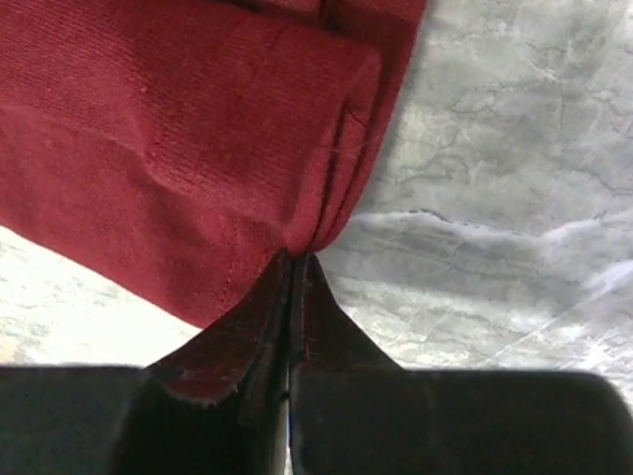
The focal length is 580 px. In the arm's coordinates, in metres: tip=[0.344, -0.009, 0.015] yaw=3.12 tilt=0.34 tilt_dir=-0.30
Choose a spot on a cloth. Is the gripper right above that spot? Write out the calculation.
Cloth: pixel (130, 58)
Spot straight below the gripper: (301, 255)
Error right in the image ≈ -0.022 m
Error up in the image ≈ 0.066 m
Image right, in the arm's axes = (cos(yaw), sin(yaw)) = (cos(3.12), sin(3.12)) = (-1.000, 0.022)
Image up, in the arm's axes = (-sin(yaw), cos(yaw)) = (-0.022, -1.000)
Move = error right · image right + error up · image up = -0.022 · (-1.000, 0.022) + 0.066 · (-0.022, -1.000) = (0.021, -0.066) m
Target = tip + move = (0.344, -0.009) + (0.021, -0.066) = (0.365, -0.075) m
Length of the move = √(0.021² + (-0.066)²) = 0.069 m
Lined up (within 0.02 m)? 0.069 ≥ 0.02, so no
